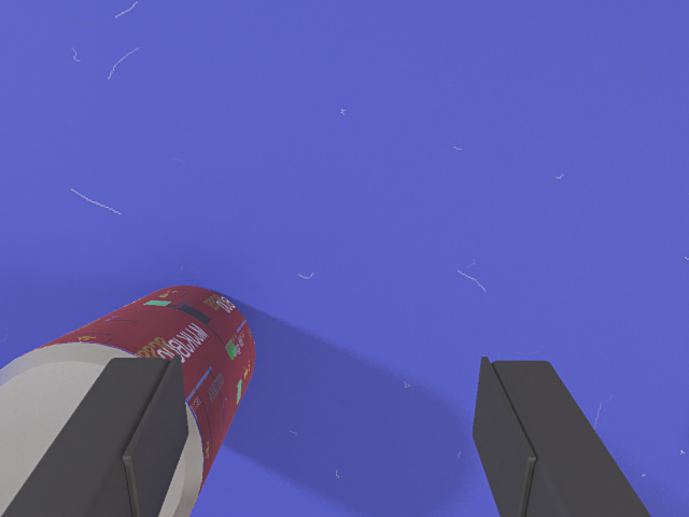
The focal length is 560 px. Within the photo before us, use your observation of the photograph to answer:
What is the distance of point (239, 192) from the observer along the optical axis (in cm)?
26.5

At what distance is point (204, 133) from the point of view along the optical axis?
0.263 metres

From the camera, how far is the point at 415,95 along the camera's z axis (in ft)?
0.866

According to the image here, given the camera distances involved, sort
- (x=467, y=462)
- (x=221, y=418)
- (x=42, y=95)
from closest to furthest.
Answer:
(x=221, y=418) < (x=42, y=95) < (x=467, y=462)

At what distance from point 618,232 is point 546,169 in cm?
4.7

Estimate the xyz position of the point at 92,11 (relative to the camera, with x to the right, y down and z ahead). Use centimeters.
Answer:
(-11.5, -11.3, 25.6)

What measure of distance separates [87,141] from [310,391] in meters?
0.158

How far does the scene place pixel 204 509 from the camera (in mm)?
279

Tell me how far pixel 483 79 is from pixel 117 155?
0.175 metres

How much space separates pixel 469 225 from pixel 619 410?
12.0 centimetres

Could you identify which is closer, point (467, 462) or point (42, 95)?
point (42, 95)

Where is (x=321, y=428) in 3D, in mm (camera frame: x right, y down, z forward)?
(-11, 83, 277)

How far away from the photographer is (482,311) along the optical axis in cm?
27.4

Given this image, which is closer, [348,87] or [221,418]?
[221,418]

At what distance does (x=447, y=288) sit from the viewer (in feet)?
0.895

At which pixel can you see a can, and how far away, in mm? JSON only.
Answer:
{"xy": [132, 332], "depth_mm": 169}

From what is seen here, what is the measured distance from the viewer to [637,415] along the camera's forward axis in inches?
11.08

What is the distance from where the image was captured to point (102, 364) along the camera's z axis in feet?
0.485
